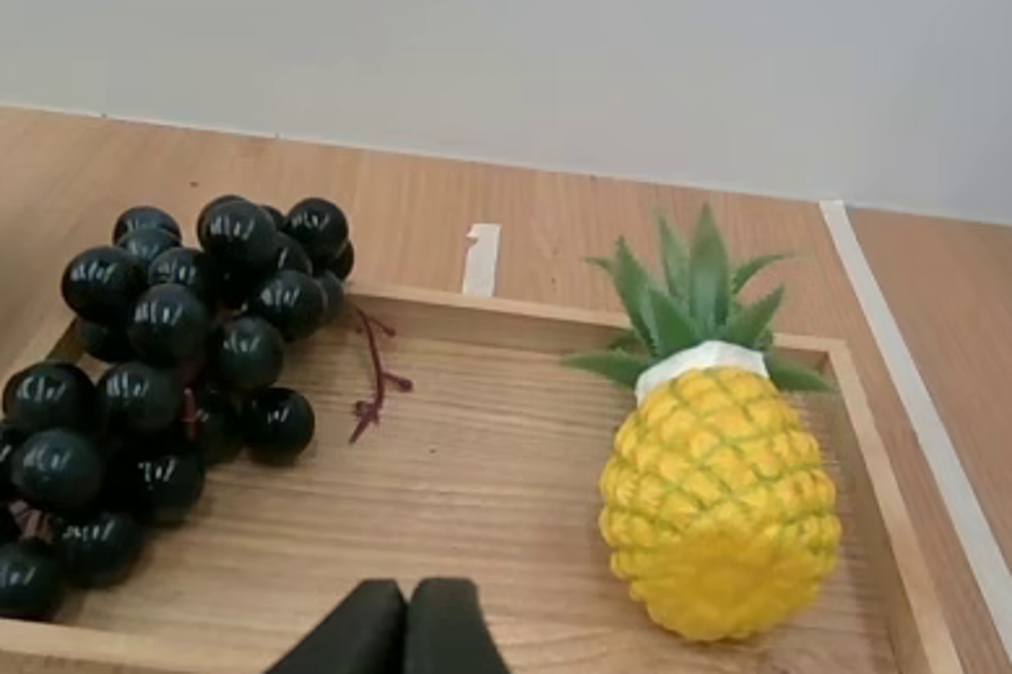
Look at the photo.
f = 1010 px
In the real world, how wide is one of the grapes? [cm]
Approximately 2.0 cm

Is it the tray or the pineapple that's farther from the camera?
The tray

